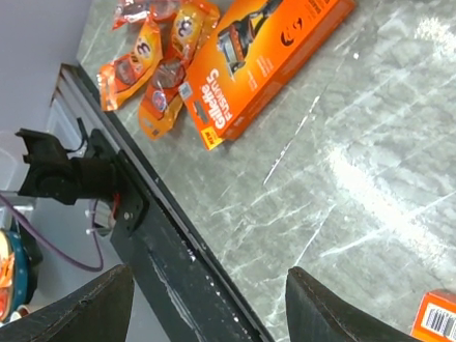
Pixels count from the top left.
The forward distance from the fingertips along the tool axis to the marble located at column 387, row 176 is 6.1 inches.
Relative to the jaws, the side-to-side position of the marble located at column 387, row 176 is 5.4 inches right.
